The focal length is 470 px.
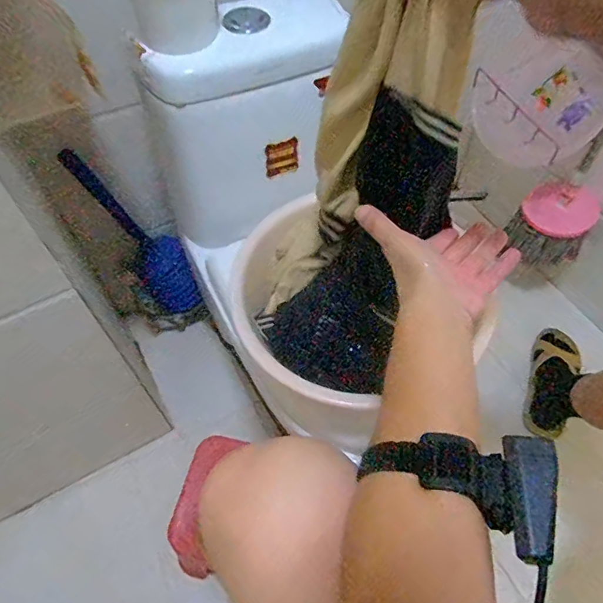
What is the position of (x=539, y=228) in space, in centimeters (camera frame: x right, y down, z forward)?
(58.2, -17.8, 114.5)

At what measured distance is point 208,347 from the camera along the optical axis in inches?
54.93

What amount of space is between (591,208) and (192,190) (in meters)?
0.892

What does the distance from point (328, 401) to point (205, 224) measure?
585mm

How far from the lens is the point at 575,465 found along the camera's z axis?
1.027 m

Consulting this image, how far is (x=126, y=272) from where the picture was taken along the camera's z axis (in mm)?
1060

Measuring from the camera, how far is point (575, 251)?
3.814 ft

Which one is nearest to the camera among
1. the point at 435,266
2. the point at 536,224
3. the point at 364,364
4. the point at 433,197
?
the point at 435,266

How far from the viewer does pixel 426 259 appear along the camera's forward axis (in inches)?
15.83

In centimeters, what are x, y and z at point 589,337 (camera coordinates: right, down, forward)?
(78.3, 9.7, 127.1)

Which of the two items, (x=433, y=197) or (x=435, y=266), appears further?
(x=433, y=197)

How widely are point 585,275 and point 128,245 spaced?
1117 mm

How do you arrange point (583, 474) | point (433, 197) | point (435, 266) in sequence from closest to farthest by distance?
point (435, 266), point (433, 197), point (583, 474)

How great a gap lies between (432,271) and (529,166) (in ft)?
2.766

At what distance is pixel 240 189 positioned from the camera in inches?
35.70

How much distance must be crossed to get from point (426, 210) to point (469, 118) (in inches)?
27.34

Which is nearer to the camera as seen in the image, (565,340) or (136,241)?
(136,241)

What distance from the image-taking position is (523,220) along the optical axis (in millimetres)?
1172

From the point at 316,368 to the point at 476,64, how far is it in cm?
78.2

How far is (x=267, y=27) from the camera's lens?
70.3cm

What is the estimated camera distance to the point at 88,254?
1012 mm

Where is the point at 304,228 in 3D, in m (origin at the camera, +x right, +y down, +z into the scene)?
(0.004, -0.114, 0.730)

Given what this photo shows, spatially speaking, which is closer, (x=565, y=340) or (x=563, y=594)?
(x=563, y=594)
